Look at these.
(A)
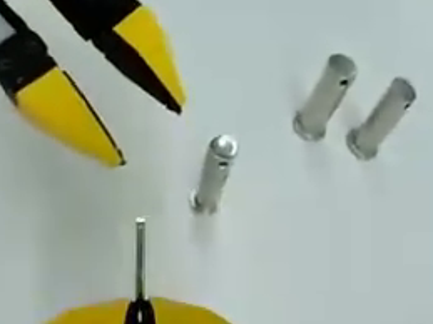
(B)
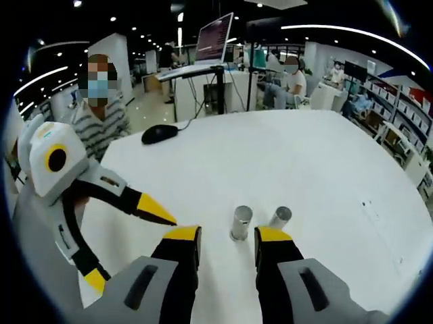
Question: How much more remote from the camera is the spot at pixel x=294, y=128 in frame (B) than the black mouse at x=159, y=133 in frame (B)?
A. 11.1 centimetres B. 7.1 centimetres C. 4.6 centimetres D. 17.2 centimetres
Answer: B.

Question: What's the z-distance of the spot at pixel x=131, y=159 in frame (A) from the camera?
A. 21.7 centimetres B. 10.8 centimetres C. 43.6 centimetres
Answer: A.

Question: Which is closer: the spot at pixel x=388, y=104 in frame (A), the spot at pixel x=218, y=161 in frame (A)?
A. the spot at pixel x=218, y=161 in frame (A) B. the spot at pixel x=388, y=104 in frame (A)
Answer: A.

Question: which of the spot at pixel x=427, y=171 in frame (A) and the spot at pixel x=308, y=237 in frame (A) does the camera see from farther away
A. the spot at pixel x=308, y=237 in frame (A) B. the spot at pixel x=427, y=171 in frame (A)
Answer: B.

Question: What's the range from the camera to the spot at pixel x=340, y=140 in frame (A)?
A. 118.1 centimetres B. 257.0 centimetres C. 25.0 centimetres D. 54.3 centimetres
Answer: C.

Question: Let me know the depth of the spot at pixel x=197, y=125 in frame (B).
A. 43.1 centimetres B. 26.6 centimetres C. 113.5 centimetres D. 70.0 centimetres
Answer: A.

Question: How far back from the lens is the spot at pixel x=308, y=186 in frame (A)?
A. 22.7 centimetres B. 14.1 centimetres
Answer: A.

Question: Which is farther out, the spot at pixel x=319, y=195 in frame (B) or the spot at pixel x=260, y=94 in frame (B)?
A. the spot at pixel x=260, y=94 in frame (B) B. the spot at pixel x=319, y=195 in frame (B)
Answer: A.

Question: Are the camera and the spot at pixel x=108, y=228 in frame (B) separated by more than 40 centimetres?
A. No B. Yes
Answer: A.

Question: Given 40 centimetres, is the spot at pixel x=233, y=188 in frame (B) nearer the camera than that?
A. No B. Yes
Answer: B.

